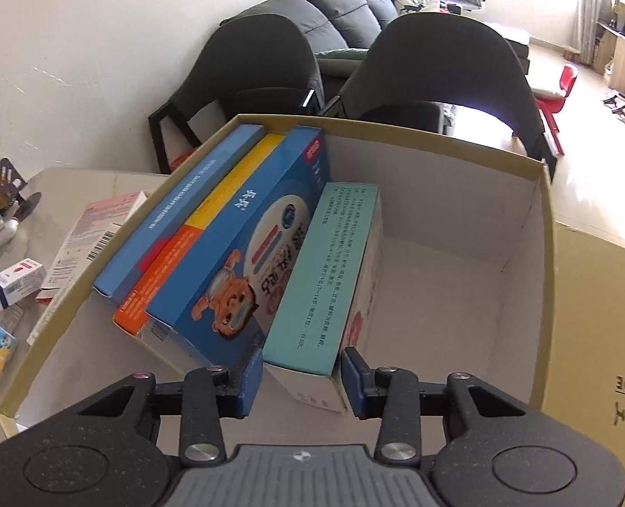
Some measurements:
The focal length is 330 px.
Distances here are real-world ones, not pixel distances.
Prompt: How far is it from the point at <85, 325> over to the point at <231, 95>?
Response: Roughly 1.056m in a straight line.

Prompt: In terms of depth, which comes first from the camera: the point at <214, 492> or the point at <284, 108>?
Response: The point at <214, 492> sits closer.

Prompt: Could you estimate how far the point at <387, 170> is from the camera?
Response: Looks like 0.240m.

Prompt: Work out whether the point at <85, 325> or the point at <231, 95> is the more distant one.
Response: I'd go with the point at <231, 95>.

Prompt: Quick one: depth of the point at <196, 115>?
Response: The depth is 1.063m.

